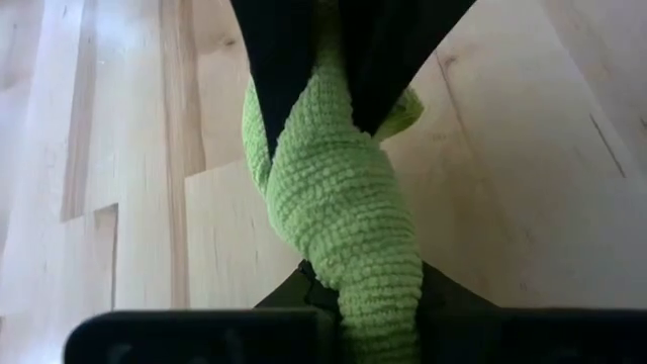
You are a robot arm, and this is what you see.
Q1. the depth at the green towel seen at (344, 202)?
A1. 66 millimeters.

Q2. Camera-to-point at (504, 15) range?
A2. 131 millimeters.

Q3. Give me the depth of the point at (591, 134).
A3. 109 millimeters.

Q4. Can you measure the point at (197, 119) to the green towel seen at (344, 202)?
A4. 127 millimeters.

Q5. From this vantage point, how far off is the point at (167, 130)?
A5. 170 millimeters.

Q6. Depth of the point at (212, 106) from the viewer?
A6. 166 millimeters.

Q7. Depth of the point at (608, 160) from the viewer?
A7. 106 millimeters.

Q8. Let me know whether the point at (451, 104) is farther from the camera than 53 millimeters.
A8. Yes.

